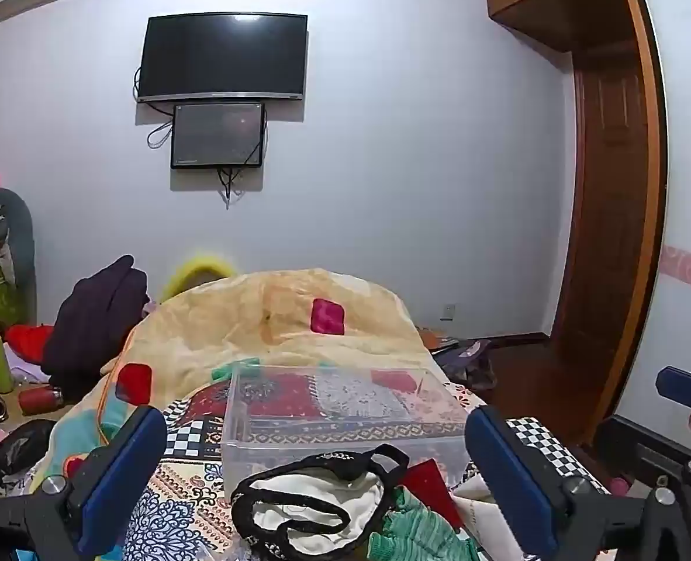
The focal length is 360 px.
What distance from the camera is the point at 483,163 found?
180.5cm

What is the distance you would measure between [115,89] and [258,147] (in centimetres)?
76.6

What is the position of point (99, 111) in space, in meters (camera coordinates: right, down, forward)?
(-1.098, -0.804, 1.225)

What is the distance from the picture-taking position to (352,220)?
1695 mm

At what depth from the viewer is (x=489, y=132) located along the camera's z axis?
1.77m

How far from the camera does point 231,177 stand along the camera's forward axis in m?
1.50

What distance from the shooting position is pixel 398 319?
37.21 inches

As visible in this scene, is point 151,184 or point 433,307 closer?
point 151,184

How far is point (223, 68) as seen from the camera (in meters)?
1.28

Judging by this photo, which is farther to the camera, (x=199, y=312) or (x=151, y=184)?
(x=151, y=184)

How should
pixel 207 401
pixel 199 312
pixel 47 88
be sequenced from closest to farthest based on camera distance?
pixel 207 401
pixel 199 312
pixel 47 88

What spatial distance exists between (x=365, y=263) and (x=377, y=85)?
0.89 meters

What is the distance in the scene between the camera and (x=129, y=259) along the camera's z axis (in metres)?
0.98

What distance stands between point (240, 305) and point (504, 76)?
194.9 centimetres

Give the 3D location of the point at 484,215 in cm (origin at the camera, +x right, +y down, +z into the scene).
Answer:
(77.7, -37.0, 188.6)

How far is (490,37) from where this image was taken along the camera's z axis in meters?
1.64

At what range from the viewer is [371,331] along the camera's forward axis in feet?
2.91

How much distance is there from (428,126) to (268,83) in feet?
2.66

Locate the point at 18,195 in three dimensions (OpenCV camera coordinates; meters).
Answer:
(-1.524, -0.447, 1.133)

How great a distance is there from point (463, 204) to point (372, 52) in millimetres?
920

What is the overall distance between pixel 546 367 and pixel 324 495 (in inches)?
84.19

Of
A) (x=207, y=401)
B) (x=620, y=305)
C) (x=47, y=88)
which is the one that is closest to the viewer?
(x=207, y=401)

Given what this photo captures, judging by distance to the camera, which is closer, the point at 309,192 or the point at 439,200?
the point at 309,192
